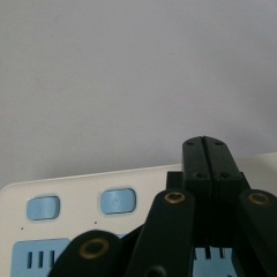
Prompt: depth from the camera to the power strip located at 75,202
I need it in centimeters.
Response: 12.8 cm.

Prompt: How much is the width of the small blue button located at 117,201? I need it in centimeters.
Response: 1.1 cm.

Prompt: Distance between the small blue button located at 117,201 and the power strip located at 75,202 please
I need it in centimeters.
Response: 2.3 cm.

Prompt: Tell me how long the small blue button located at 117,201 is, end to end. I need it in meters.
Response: 0.018 m.

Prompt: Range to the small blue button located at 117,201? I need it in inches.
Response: 4.9 in.

